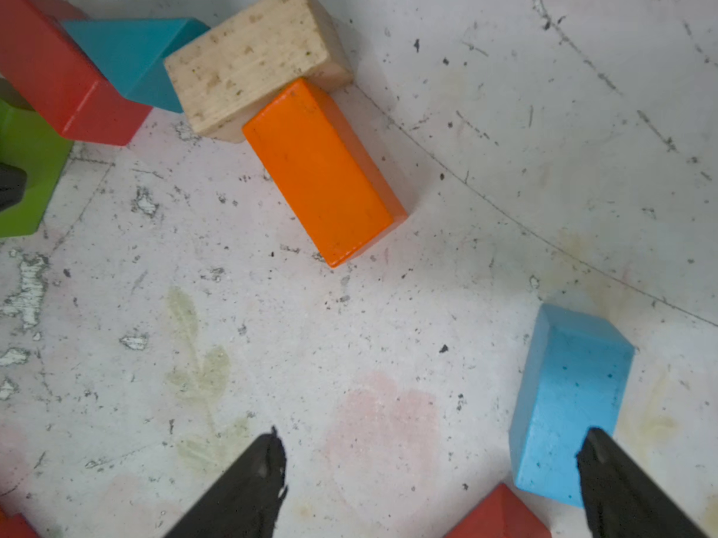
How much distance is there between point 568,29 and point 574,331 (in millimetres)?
108

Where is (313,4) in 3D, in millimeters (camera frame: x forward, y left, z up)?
(142, 16, 90)

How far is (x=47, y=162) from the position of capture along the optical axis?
20.5 cm

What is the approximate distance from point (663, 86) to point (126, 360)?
26.6cm

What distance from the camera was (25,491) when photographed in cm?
25.2

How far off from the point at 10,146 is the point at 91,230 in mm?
43

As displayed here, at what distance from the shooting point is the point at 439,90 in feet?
0.510

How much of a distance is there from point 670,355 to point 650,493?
10.5 cm

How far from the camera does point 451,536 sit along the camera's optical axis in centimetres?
18.0

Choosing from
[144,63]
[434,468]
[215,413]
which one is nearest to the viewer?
[144,63]

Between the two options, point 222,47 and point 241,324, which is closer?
point 222,47

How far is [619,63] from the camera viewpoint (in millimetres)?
133

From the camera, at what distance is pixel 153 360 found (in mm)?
216

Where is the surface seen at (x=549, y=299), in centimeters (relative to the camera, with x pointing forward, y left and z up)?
(15.5, -7.9, -1.2)

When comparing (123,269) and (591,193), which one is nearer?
(591,193)

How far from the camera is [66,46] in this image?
0.167m

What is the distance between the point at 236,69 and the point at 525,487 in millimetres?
176

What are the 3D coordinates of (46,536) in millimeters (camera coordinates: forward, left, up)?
(252, 160, -129)

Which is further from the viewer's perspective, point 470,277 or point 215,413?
point 215,413

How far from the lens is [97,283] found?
0.219m

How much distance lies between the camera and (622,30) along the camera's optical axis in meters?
0.131

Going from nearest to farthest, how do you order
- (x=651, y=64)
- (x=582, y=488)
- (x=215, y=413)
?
(x=582, y=488)
(x=651, y=64)
(x=215, y=413)

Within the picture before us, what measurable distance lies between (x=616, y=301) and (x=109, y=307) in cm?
23.4
